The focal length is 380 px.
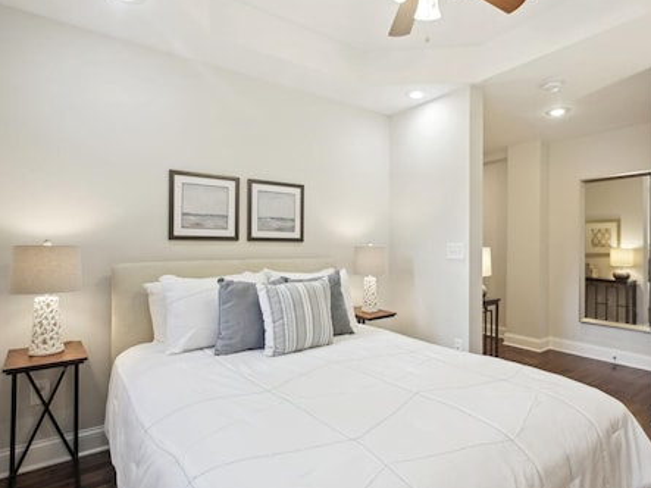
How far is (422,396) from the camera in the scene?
1.39 m

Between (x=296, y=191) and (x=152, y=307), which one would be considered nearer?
(x=152, y=307)

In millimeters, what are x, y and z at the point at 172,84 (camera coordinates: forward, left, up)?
(2907, 1045, 1117)

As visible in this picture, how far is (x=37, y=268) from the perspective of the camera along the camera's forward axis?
2121 millimetres

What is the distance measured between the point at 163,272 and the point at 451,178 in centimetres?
234

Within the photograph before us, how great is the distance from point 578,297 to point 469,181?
8.33 feet

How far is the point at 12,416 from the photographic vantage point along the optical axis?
210 cm

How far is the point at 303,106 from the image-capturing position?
3.45m

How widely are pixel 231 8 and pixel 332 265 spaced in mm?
2044

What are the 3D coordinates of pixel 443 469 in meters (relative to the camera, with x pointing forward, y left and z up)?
(0.92, -0.30, -0.58)

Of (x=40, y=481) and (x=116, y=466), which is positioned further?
(x=40, y=481)

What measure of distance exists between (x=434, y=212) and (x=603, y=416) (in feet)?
7.59

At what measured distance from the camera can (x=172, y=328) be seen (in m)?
2.25

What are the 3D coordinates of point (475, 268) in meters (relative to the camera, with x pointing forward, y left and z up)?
(3.04, -1.27, -0.20)

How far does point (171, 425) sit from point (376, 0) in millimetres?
2622

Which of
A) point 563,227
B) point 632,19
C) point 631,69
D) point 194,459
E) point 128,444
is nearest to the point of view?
point 194,459

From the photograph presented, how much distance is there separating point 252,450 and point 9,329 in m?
2.06

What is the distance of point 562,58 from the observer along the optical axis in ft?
8.22

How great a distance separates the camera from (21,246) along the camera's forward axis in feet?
7.25

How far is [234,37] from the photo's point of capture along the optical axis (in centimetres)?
270

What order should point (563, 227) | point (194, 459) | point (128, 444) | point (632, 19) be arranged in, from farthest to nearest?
1. point (563, 227)
2. point (632, 19)
3. point (128, 444)
4. point (194, 459)

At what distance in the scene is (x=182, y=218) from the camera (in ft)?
9.54
